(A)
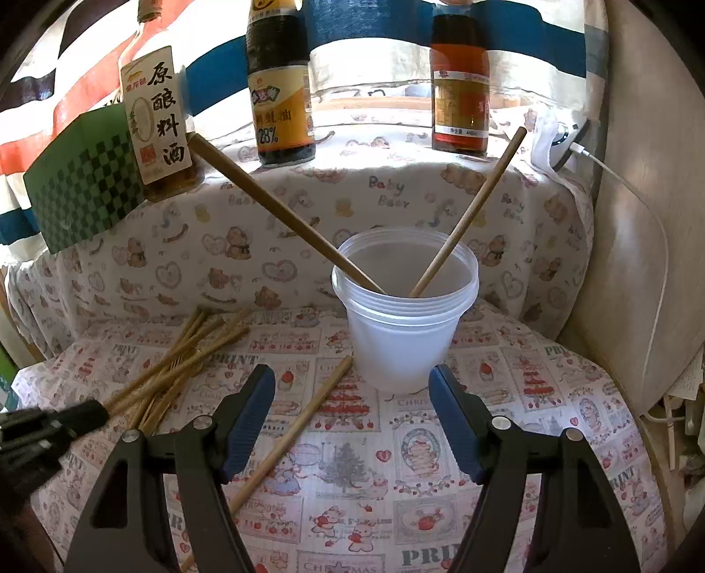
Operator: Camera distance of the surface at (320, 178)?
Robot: 0.209 m
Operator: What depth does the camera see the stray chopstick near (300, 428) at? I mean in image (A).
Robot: 0.184 m
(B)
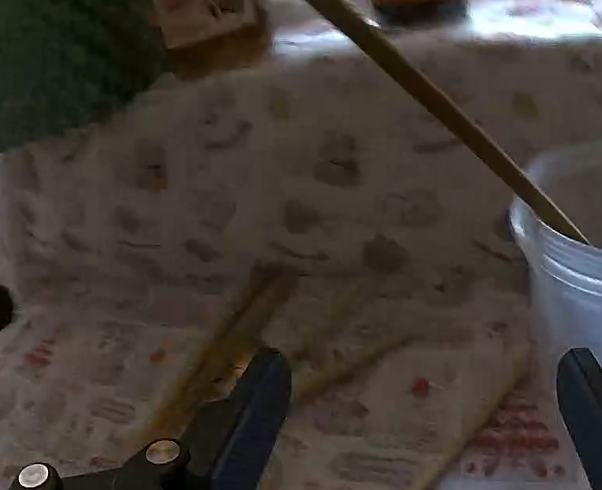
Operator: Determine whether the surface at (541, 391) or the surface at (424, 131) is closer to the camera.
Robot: the surface at (541, 391)
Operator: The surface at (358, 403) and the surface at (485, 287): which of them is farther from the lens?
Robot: the surface at (485, 287)
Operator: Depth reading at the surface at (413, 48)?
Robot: 0.227 m
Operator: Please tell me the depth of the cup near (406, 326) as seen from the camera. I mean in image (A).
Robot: 0.147 m
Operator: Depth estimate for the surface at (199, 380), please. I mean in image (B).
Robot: 0.283 m
